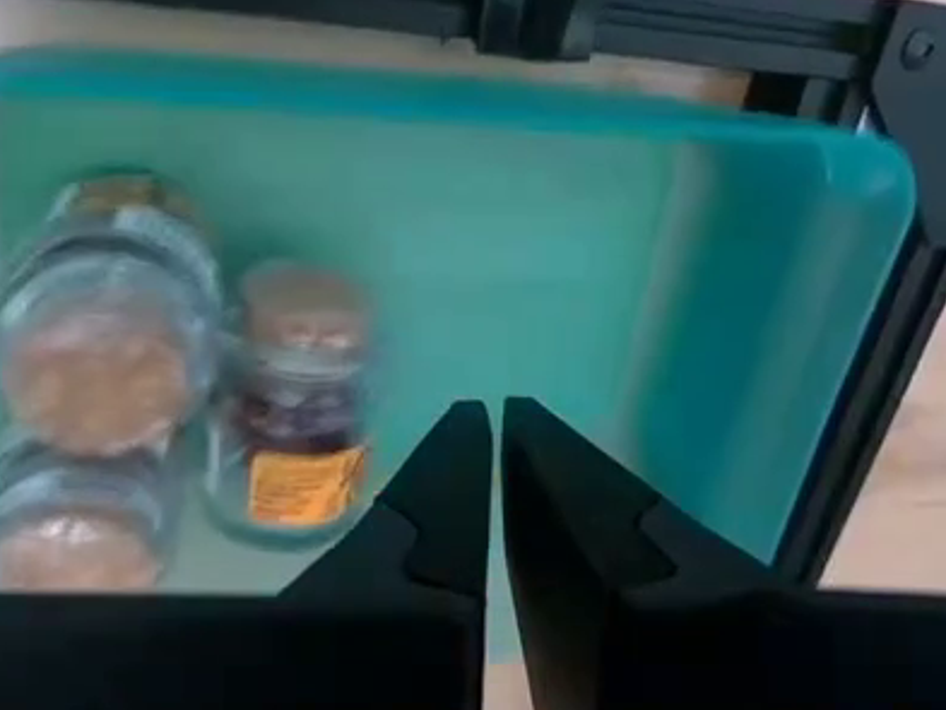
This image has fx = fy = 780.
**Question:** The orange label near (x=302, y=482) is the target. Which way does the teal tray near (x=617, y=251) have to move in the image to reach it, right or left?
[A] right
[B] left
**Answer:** [B] left

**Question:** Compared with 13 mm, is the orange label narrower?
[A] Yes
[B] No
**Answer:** [B] No

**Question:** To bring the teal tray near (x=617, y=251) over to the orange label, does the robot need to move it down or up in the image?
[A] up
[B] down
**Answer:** [B] down

